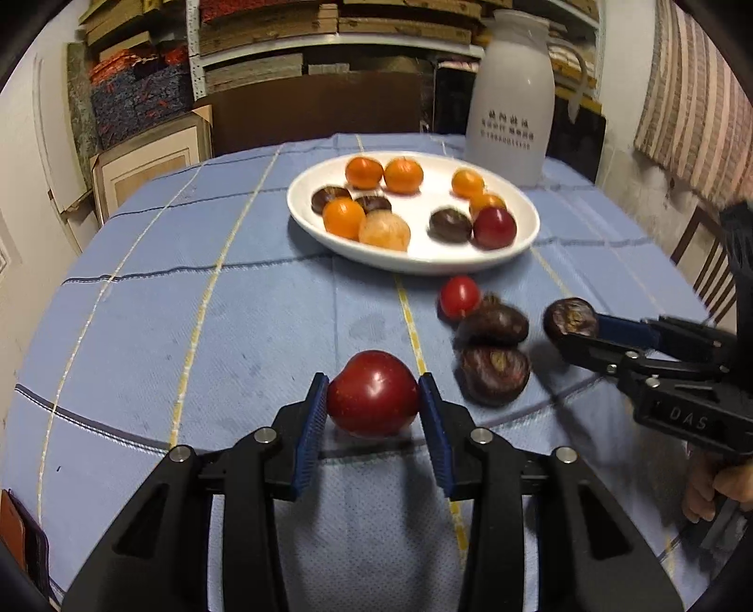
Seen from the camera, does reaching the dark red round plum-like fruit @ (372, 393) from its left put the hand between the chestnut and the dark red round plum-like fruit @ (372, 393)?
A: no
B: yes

A: no

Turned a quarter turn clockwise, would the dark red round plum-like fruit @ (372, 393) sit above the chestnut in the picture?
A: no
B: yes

B: yes

